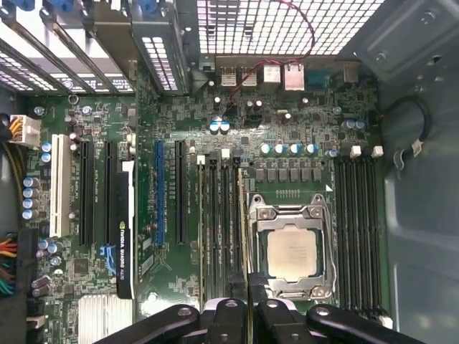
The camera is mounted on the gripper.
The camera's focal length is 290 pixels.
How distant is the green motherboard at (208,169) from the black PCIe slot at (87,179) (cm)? ~10.4 centimetres.
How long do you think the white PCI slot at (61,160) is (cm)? ~8.4 centimetres.
